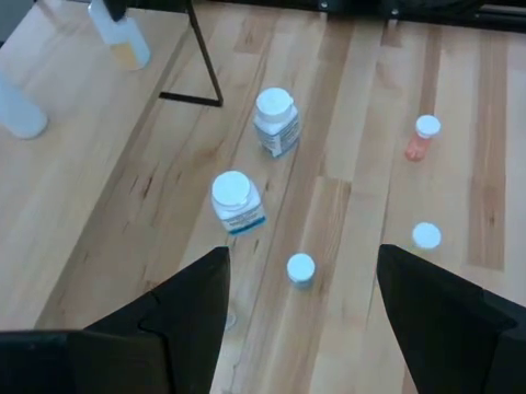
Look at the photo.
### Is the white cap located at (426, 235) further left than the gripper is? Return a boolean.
false

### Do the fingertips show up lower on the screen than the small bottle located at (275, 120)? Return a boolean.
True.

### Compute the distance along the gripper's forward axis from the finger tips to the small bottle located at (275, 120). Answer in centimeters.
31.7 cm.

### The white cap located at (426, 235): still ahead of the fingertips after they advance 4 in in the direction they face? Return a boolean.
true

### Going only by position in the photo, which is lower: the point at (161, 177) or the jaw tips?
The jaw tips.

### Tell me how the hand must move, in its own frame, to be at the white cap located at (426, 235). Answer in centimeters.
14.2 cm to the right, then 9.5 cm down, then 21.7 cm forward.

